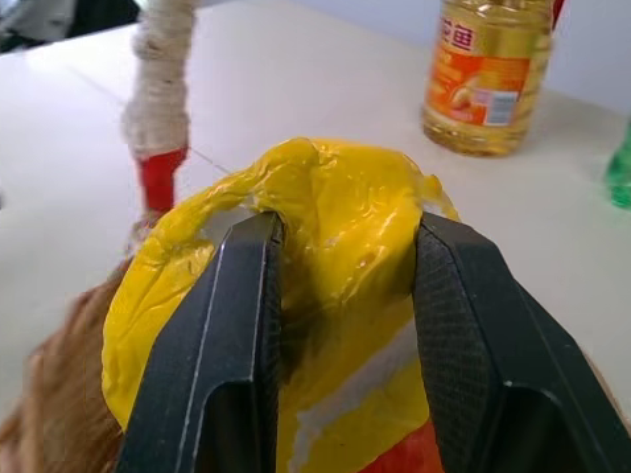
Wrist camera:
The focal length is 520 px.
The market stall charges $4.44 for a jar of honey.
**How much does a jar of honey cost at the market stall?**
$4.44

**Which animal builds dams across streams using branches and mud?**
Beavers build dams across streams using branches and mud.

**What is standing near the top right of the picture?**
It's a clear bottle of golden liquid with an orange and red label.

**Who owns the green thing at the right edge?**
The photo can't tell me that.

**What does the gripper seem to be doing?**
Gripping a crumpled yellow wrapper

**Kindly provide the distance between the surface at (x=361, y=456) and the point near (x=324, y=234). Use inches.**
Roughly 2.1 in.

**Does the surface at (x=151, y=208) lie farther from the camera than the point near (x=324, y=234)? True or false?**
True.

